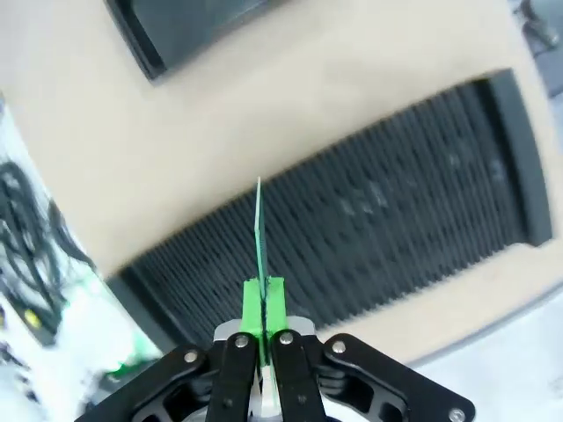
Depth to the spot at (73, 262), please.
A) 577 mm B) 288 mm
A
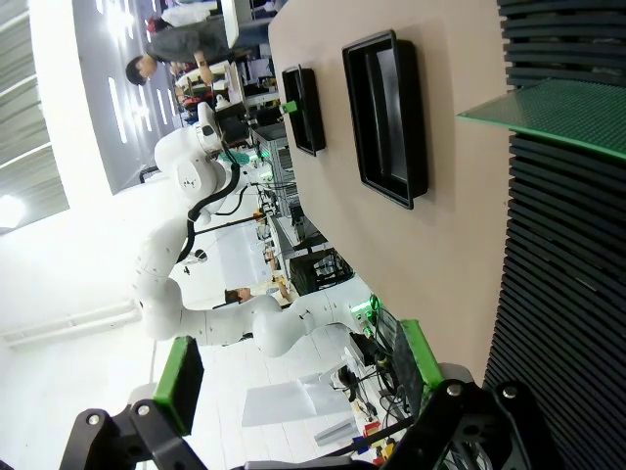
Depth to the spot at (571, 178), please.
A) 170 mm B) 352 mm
A
